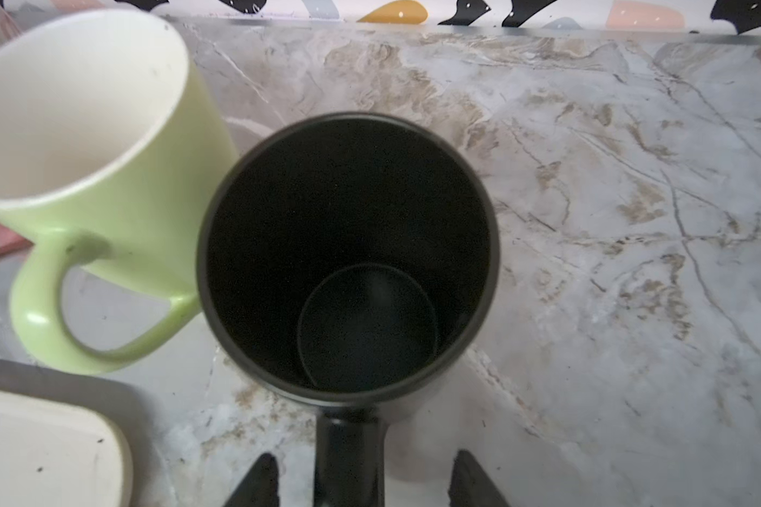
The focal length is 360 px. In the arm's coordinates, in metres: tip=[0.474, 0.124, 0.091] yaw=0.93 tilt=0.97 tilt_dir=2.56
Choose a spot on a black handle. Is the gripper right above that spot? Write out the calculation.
Black handle: pixel (348, 505)
Where the gripper would land: (360, 471)
Gap right in the image ~ -0.003 m
Gap up in the image ~ -0.006 m
Image right, in the arm's axes = (cos(yaw), sin(yaw)) = (cos(0.93), sin(0.93)) = (0.598, 0.802)
Image up, in the arm's axes = (-sin(yaw), cos(yaw)) = (-0.802, 0.598)
Move = gap right * image right + gap up * image up = -0.003 * (0.598, 0.802) + (-0.006) * (-0.802, 0.598) = (0.003, -0.006) m
New position = tip + move = (0.474, 0.124) + (0.003, -0.006) = (0.477, 0.118) m
Distance to move = sqrt(0.003**2 + (-0.006)**2) = 0.007 m
Lined up (within 0.02 m)? 0.007 < 0.02, so yes
